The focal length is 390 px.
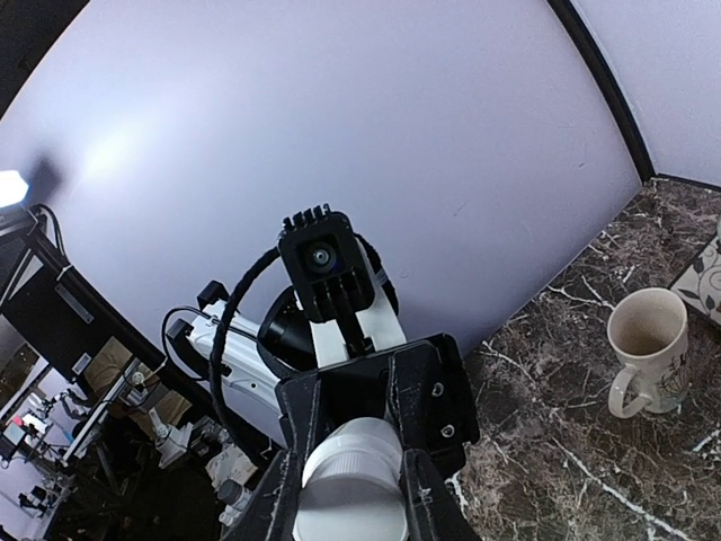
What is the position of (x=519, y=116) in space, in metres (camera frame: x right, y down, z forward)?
(0.303, -0.276, 0.606)

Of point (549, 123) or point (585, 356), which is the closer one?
point (585, 356)

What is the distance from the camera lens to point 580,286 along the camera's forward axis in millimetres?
591

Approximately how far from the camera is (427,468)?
0.080 metres

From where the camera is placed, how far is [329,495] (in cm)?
7.8

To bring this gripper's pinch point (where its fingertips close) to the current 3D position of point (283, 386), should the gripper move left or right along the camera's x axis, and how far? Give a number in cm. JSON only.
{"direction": "left", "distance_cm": 3.4}

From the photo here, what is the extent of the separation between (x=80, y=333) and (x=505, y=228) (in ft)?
2.915

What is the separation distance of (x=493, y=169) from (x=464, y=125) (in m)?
0.094

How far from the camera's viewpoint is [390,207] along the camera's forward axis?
629 mm

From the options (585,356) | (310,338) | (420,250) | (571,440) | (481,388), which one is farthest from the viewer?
(420,250)

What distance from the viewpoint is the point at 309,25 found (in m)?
0.515

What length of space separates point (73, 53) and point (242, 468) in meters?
0.939

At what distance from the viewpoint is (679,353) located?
0.924 ft

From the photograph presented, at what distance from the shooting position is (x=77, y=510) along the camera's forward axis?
7.115ft

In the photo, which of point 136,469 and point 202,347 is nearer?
point 202,347

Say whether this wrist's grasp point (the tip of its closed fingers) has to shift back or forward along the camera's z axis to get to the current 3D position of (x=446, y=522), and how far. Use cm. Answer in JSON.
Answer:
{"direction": "back", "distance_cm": 3.3}

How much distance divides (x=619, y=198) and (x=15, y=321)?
1297 mm

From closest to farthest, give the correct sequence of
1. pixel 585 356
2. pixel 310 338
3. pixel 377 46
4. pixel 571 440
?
1. pixel 310 338
2. pixel 571 440
3. pixel 585 356
4. pixel 377 46

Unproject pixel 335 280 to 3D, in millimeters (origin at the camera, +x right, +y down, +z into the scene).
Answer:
(-7, 4, 183)

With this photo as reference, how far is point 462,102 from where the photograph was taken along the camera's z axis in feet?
1.927

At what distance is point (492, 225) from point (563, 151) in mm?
211

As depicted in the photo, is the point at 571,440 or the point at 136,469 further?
the point at 136,469

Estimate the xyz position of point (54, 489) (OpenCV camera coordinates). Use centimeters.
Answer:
(-219.2, 161.7, 195.7)

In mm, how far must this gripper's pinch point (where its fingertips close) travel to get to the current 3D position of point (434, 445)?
80

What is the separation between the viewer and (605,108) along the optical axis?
61.8cm

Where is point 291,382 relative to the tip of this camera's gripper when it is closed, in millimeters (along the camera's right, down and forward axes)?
(-30, 3, 92)

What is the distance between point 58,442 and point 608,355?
361.5 centimetres
